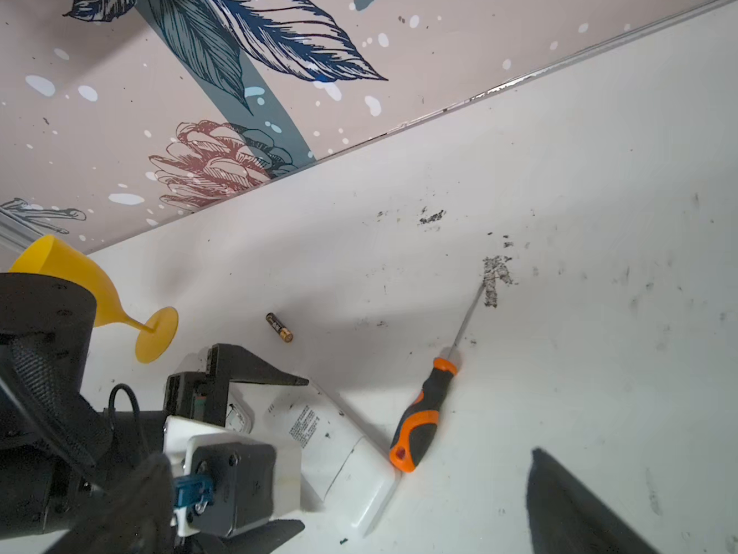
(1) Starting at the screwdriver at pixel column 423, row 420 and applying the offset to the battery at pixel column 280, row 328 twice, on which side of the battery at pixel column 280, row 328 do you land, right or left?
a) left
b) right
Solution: a
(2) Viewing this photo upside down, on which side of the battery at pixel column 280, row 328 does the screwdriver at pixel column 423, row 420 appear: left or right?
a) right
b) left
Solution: b
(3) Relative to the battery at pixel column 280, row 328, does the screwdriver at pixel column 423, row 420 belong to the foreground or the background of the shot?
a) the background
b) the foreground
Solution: b
